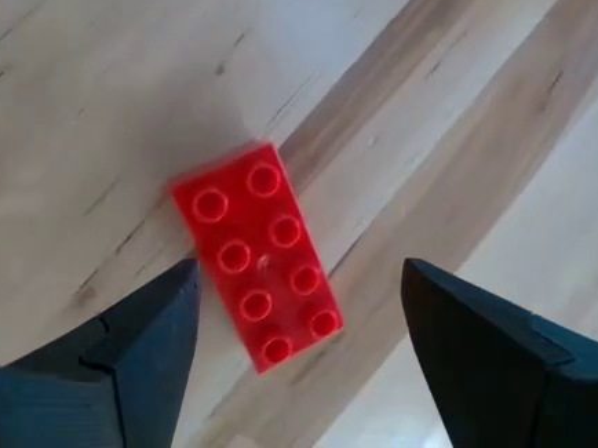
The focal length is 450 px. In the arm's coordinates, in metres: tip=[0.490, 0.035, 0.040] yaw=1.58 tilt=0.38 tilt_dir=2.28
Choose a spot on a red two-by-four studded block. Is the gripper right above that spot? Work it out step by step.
Red two-by-four studded block: pixel (258, 258)
Where the gripper would land: (275, 255)
Gap right in the image ≈ -0.005 m
Gap up in the image ≈ 0.000 m
Image right, in the arm's axes = (cos(yaw), sin(yaw)) = (cos(1.58), sin(1.58)) = (-0.009, 1.000)
Image up, in the arm's axes = (-sin(yaw), cos(yaw)) = (-1.000, -0.009)
Move = gap right * image right + gap up * image up = -0.005 * (-0.009, 1.000) + 0.000 * (-1.000, -0.009) = (0.000, -0.005) m
Goal = tip + move = (0.490, 0.035) + (0.000, -0.005) = (0.490, 0.030) m
Length of the move = sqrt(0.000^2 + (-0.005)^2) = 0.005 m
Lined up (within 0.02 m)? 0.005 < 0.02, so yes
